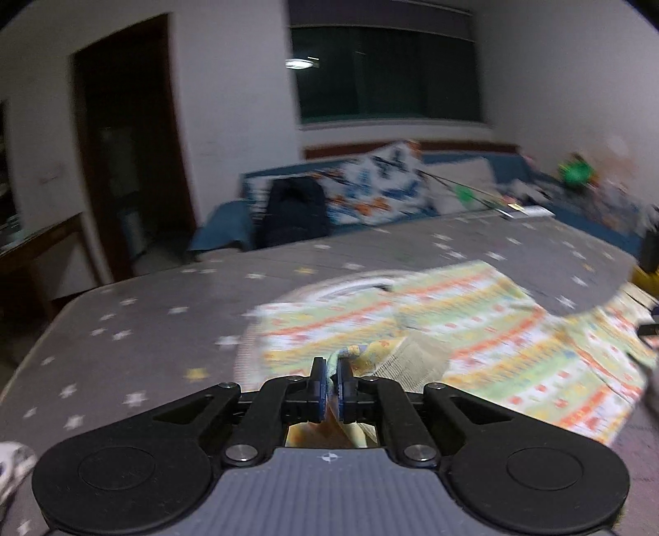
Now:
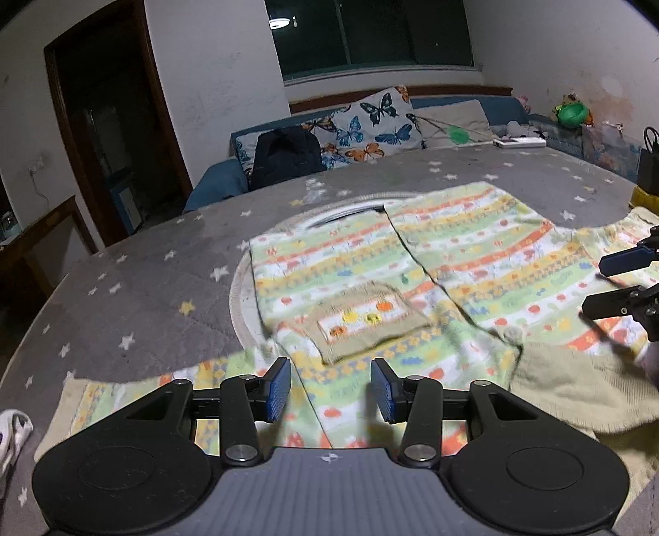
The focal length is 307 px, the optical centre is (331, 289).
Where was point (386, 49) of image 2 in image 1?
[400, 101]
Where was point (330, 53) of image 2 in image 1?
[346, 102]
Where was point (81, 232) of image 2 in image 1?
[86, 252]
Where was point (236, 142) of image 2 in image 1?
[247, 183]
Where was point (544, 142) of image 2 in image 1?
[549, 213]
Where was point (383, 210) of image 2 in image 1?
[387, 289]
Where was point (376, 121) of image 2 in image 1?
[384, 175]
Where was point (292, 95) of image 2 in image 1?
[305, 140]
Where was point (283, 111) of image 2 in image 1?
[295, 157]
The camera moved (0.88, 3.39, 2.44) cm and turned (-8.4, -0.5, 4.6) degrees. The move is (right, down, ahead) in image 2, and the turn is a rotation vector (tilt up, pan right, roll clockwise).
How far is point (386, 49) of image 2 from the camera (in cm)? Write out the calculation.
Match in image 1: (400, 101)
Lens distortion: too large to triangulate
Depth: about 215.0 cm
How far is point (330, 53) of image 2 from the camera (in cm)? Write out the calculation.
Match in image 1: (346, 102)
Lens distortion: too large to triangulate
Depth: about 209.4 cm
